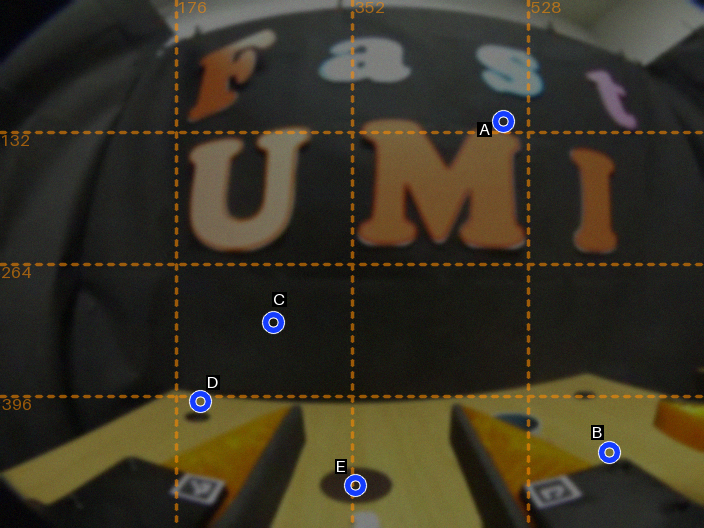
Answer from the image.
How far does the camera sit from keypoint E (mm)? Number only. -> 281
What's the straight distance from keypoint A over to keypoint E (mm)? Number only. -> 943
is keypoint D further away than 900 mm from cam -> nope
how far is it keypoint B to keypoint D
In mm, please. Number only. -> 746
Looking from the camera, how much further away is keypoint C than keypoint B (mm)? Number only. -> 482
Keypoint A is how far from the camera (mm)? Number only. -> 691
